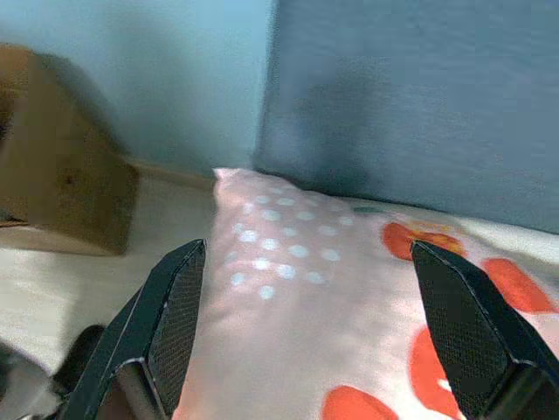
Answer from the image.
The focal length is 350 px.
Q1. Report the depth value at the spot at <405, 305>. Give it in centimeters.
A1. Roughly 26.2 cm from the viewpoint.

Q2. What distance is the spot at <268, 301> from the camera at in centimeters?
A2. Close to 27.7 cm.

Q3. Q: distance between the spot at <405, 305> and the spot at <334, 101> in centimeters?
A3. The distance is about 16.1 cm.

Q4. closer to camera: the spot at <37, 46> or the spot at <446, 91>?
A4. The spot at <446, 91>, by the look of it.

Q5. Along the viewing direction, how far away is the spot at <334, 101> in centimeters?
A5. 26.5 cm, roughly.

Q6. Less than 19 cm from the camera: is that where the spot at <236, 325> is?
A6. No

